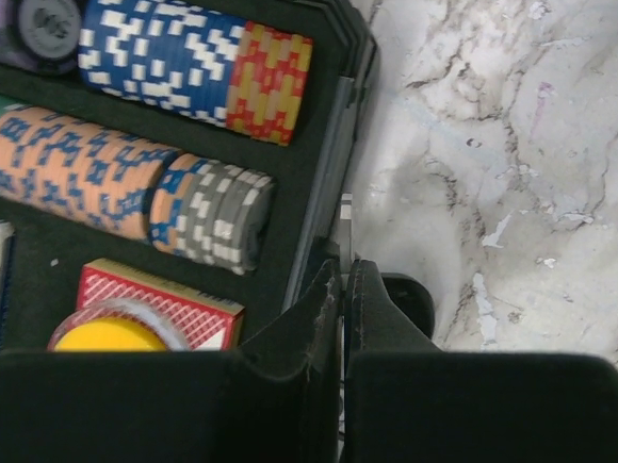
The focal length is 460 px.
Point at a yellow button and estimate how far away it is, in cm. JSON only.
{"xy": [111, 334], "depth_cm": 16.4}
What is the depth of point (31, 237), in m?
0.191
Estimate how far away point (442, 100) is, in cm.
20.6
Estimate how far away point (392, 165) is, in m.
0.214
